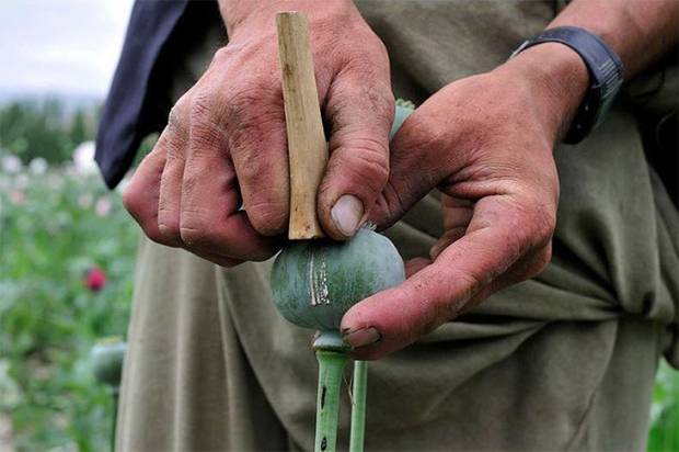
which is nearer, the wooden tool or the surface at x=634, y=370
wooden tool
How far from the camera would you say the wristwatch is, in cm? Digits only.
99.5
What's the range from the camera to the surface at x=394, y=275, in cm? Digits only.
82.8
